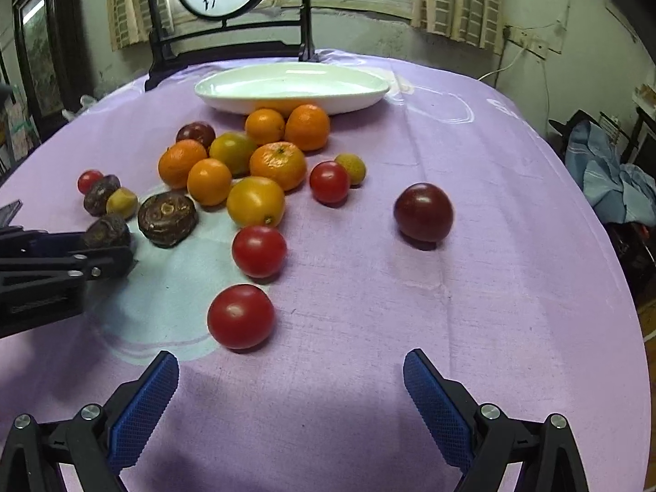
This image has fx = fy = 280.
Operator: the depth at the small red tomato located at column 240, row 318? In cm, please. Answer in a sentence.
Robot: From where the picture was taken, the small red tomato located at column 240, row 318 is about 12 cm away.
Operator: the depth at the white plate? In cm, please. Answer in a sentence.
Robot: From where the picture was taken, the white plate is about 36 cm away.
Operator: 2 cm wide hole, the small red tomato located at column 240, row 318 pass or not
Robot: Nope
